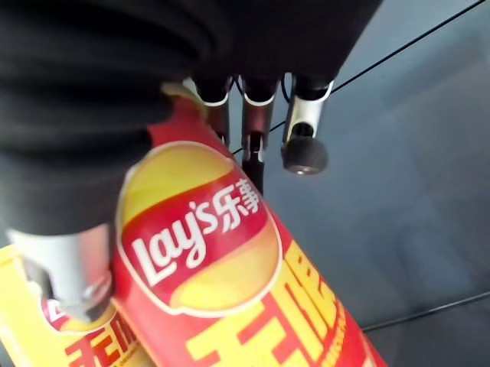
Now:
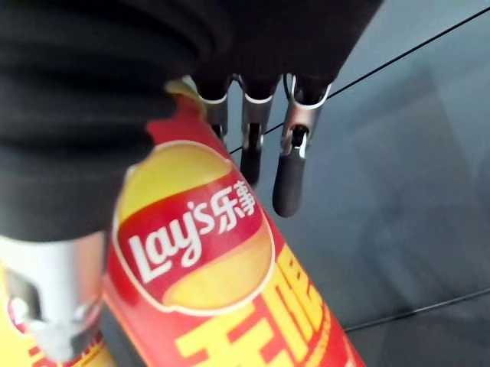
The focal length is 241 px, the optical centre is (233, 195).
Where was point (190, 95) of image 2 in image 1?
on the gripper
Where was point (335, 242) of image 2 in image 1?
[362, 234]
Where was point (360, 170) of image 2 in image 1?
[388, 157]
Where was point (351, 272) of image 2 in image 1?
[379, 264]
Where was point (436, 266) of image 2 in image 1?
[472, 255]
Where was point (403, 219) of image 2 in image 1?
[435, 206]
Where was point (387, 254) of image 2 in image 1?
[419, 245]
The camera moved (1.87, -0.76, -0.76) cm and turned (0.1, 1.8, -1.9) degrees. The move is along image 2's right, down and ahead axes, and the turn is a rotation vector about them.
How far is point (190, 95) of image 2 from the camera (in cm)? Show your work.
Match in image 1: it moves with the camera, so can't triangulate
Estimated depth ≈ 10.2 cm
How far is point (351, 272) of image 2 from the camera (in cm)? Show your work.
Match in image 1: (379, 264)
Lens distortion: small
Corrected for the turn = (379, 264) rotated by (-0.1, -1.8, 1.9) degrees = (367, 268)
Shift in x = 367 - 351 = 16 px
Pixels from centre = 367 - 233 = 134 px
Depth = (focal length · move right - pixels from centre · move ahead) / shift = (241 · 1.87 - 134 · (-0.76)) / 16 = (450.67 - (-101.84)) / 16 = 552.51 / 16 = 34.5 cm
